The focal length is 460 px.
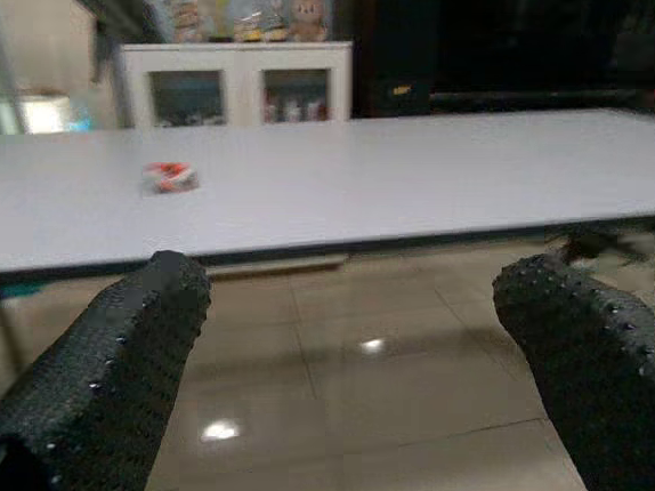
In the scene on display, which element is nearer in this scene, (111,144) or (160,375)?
(160,375)

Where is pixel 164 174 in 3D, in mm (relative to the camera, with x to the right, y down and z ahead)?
(-235, -104, 663)

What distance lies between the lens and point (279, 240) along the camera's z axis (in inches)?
20.77

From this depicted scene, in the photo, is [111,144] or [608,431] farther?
[111,144]

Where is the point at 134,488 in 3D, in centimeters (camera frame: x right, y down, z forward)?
(-2.8, 3.5, 6.8)

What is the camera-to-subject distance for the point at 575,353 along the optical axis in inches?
3.18

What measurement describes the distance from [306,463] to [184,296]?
37.57 inches

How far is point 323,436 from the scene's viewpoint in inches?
39.19

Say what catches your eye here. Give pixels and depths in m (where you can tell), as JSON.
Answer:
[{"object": "small red wrapper", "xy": [168, 174], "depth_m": 0.662}, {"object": "white glass-door cabinet", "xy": [234, 81]}]

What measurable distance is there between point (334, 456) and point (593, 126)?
2.898ft

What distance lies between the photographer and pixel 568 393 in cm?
8.2

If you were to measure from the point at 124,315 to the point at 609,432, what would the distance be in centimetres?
7.7

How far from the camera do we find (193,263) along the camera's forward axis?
10.1cm

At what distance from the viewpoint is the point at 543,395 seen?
0.306 ft

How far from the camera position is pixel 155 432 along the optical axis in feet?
0.246

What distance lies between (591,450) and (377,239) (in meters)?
0.464

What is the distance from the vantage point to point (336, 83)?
4.610 feet

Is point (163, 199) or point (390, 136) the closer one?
point (163, 199)
